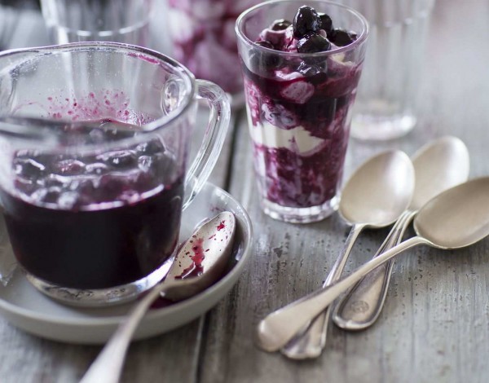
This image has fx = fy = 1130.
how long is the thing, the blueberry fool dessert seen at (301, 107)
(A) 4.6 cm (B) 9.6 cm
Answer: B
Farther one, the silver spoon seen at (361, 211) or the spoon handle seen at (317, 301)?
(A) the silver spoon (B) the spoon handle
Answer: A
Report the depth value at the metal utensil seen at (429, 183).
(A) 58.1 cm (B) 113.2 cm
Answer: A
